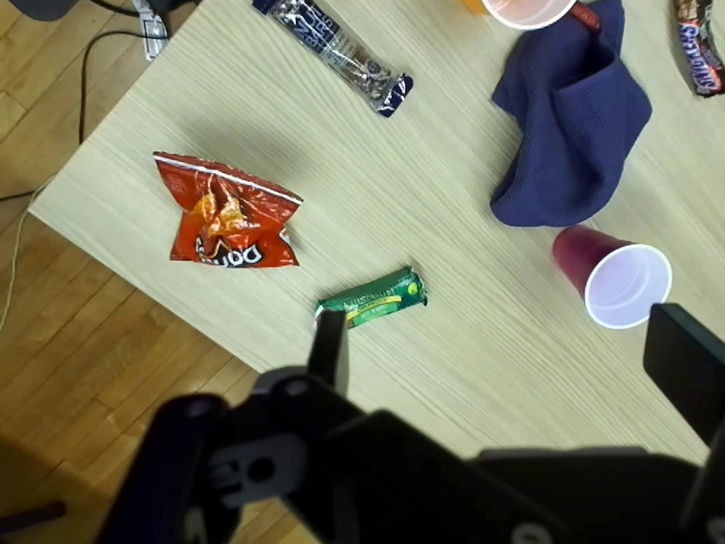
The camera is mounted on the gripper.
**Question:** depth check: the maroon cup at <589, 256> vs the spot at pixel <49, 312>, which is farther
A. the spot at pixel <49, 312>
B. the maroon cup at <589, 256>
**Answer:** A. the spot at pixel <49, 312>

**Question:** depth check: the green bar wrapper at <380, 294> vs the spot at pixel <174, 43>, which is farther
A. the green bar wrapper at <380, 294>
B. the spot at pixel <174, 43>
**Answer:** A. the green bar wrapper at <380, 294>

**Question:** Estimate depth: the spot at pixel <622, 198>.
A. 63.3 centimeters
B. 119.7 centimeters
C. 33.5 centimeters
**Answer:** A. 63.3 centimeters

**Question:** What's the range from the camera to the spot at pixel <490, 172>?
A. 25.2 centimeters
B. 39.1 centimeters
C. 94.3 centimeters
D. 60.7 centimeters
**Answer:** D. 60.7 centimeters

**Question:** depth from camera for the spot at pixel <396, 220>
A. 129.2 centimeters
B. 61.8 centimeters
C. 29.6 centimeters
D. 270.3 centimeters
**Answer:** B. 61.8 centimeters

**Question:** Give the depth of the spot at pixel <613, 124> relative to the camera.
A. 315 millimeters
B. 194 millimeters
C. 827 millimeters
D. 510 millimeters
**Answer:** D. 510 millimeters

